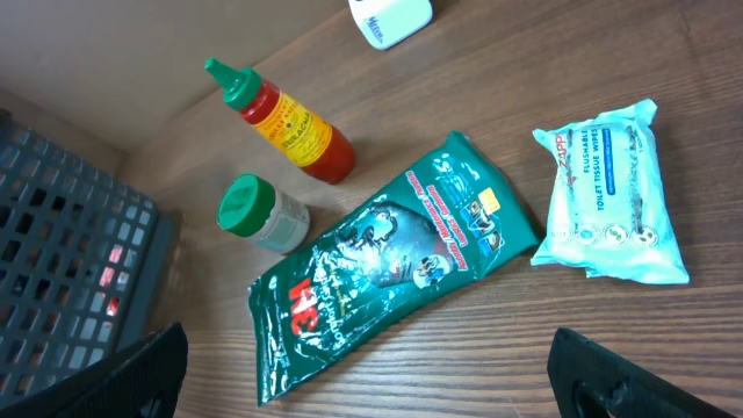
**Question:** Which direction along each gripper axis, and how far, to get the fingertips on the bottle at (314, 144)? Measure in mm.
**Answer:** 58mm left, 31mm down and 310mm forward

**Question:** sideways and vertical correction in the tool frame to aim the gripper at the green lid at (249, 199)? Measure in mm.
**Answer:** 122mm left and 79mm down

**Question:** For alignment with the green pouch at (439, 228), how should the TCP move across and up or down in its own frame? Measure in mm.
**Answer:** 60mm right and 77mm down

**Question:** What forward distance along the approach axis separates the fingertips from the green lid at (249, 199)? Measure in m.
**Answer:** About 0.279m

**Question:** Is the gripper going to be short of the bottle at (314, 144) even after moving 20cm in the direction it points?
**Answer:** Yes

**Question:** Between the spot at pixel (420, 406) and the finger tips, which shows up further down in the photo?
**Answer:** The spot at pixel (420, 406)

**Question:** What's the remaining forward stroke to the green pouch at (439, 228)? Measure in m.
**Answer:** About 0.213m

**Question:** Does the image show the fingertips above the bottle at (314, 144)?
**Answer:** No

